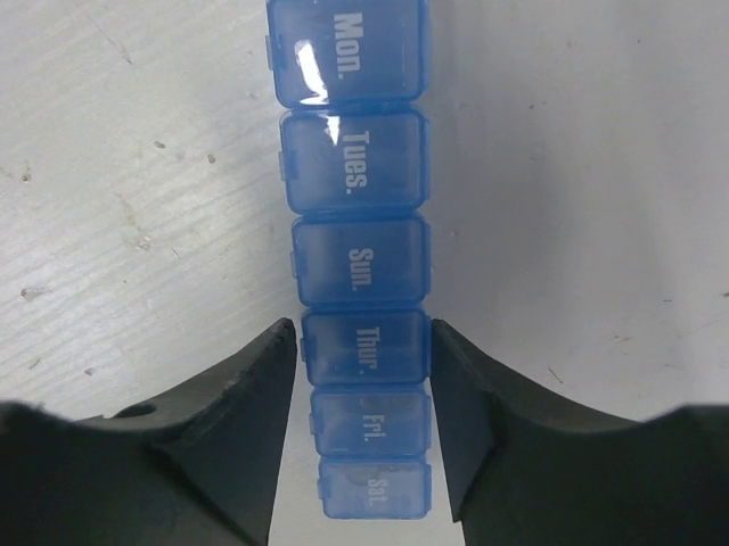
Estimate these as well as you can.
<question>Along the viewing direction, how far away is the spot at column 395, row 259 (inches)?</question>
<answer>About 5.0 inches</answer>
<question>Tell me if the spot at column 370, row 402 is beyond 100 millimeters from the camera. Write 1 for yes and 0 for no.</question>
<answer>1</answer>
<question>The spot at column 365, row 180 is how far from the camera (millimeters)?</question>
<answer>About 121 millimeters</answer>
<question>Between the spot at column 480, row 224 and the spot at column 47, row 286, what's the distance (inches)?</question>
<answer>About 6.1 inches</answer>
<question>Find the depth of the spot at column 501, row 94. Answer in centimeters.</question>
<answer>About 13.3 centimeters</answer>
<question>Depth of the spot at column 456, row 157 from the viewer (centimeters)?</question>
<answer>About 14.0 centimeters</answer>
